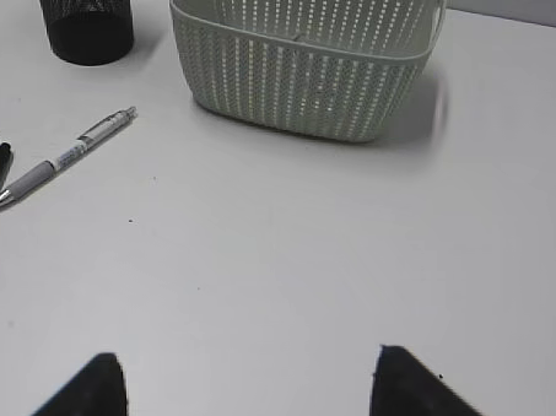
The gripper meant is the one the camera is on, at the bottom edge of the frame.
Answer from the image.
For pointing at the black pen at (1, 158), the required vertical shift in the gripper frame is down.
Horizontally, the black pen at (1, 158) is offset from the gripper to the left.
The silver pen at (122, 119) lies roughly 41 centimetres from the fingertips.
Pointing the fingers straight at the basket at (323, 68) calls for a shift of 6 centimetres to the right and 3 centimetres up.
